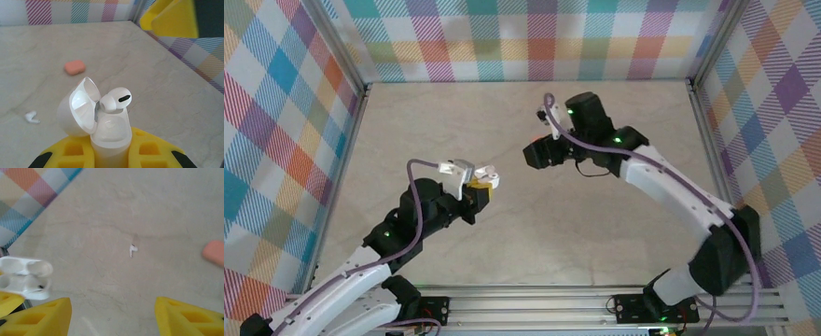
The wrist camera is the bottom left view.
Question: The pink case at column 214, row 253 — depth? Round it. Write numbers in words.
Answer: twenty-eight centimetres

Question: Is the gripper to the left of the pink case at column 214, row 253 in the image?
Answer: yes

